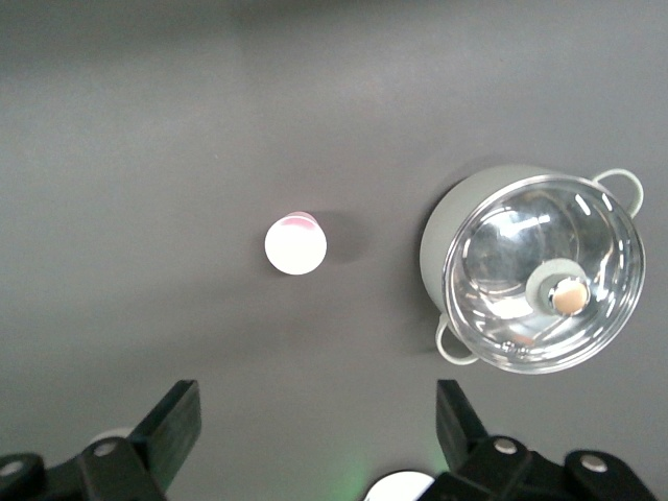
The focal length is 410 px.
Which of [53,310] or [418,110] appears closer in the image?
[418,110]

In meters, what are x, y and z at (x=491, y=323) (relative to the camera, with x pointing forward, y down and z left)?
(0.531, 0.094, -0.203)

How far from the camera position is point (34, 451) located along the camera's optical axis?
26.51 inches

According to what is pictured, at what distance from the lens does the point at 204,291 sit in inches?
24.03

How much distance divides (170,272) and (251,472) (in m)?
0.38

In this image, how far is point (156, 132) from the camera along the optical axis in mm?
547

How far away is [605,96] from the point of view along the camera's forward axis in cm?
55.4

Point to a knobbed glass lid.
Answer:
(544,278)

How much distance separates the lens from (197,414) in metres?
0.15

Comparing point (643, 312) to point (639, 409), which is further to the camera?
point (639, 409)

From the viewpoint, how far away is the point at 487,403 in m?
0.68

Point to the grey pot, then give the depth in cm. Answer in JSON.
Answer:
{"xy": [445, 236], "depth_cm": 49.5}

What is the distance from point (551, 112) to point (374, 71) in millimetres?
254

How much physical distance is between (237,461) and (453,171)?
597mm

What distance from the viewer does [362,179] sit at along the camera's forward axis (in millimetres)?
574

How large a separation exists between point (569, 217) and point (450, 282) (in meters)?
0.21

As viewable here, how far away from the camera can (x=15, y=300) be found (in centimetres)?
60.2

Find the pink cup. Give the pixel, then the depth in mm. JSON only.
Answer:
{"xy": [295, 242], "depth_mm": 502}

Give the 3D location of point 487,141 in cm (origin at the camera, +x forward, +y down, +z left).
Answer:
(56.6, -15.6, -21.2)

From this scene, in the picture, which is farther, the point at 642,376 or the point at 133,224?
the point at 642,376
